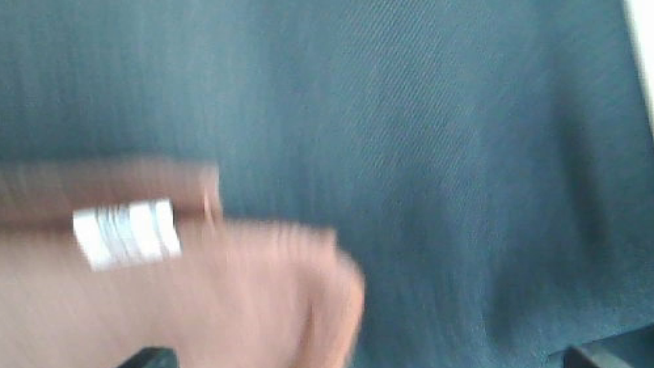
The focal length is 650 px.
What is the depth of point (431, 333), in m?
0.274
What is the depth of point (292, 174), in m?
0.244
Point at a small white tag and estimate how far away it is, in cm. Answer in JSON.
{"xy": [127, 232], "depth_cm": 20.7}
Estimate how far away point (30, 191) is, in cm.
19.2
